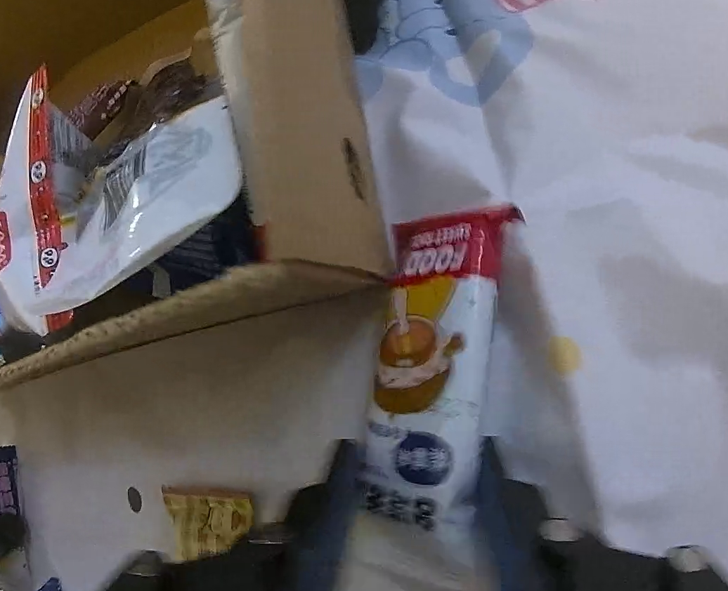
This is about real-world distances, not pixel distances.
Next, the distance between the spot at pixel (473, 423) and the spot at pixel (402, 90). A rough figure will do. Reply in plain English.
Looks like 13 cm.
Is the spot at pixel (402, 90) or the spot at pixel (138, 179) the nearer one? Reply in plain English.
It's the spot at pixel (138, 179).
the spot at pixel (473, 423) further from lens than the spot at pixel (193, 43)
No
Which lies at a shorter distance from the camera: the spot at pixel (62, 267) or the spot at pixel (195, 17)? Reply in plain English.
The spot at pixel (62, 267) is the nearer one.
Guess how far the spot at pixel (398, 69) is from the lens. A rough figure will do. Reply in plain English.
It's roughly 17 cm from the lens.
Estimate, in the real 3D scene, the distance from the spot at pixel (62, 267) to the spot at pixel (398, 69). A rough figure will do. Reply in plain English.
Looks like 15 cm.
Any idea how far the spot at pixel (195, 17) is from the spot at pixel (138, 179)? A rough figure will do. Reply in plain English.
roughly 14 cm
